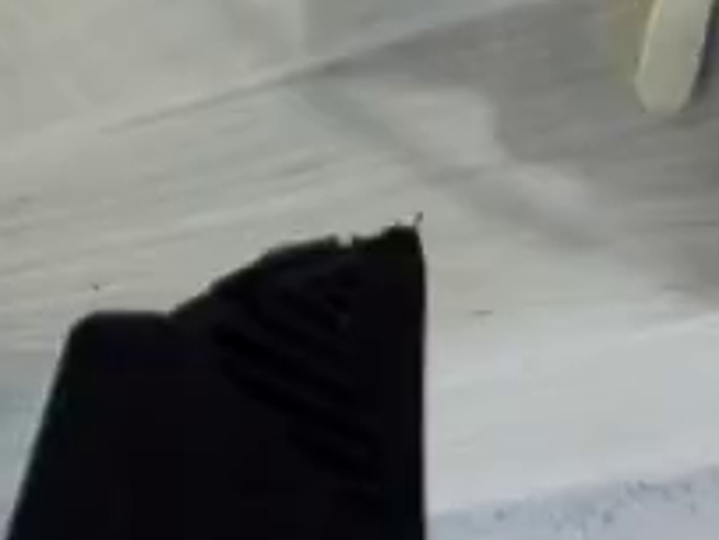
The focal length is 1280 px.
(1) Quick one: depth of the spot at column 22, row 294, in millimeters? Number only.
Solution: 366
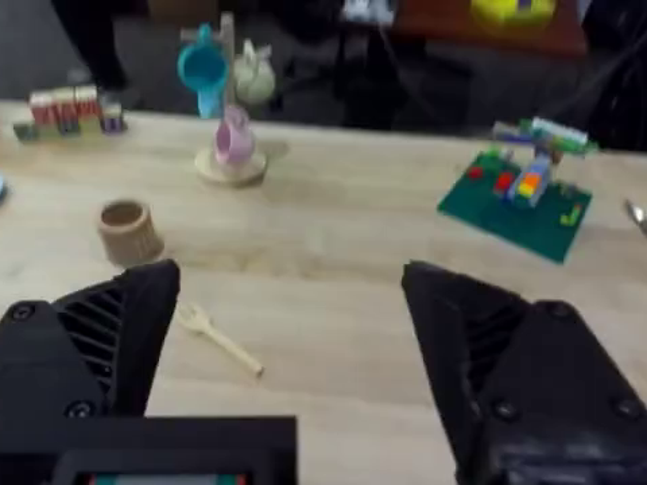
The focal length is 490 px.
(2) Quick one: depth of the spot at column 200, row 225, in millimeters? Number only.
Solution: 604
